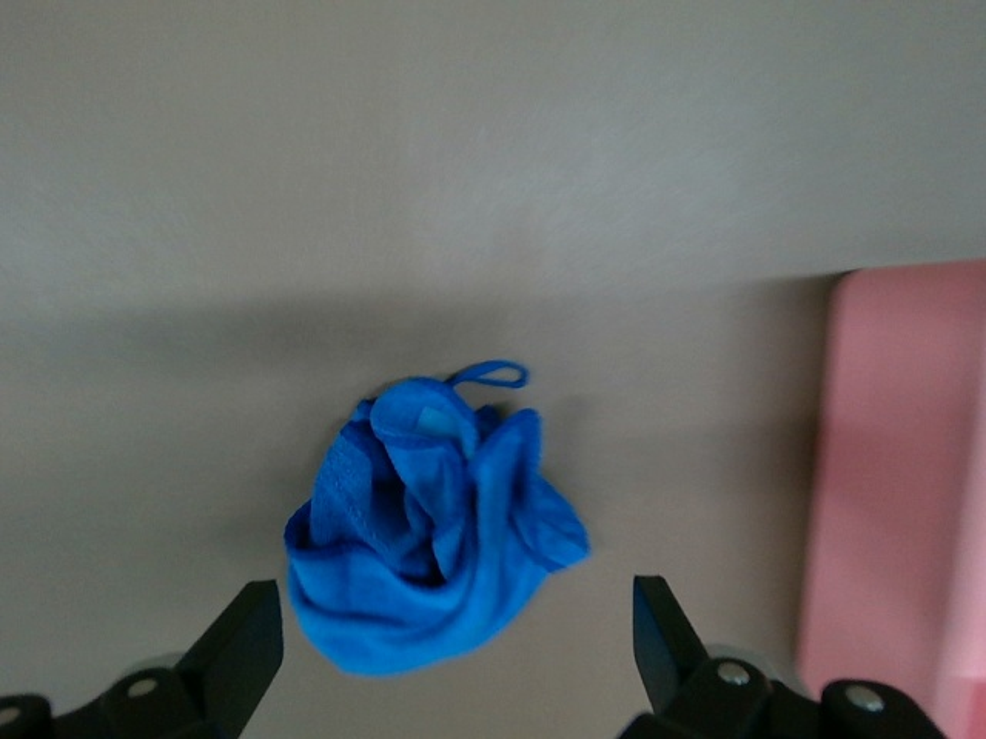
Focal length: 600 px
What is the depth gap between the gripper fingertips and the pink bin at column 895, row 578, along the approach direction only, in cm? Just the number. 6.6
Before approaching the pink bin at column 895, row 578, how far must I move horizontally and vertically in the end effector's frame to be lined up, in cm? right: 17.0 and down: 3.0
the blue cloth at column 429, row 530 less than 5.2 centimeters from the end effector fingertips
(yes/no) No
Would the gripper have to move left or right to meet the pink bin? right
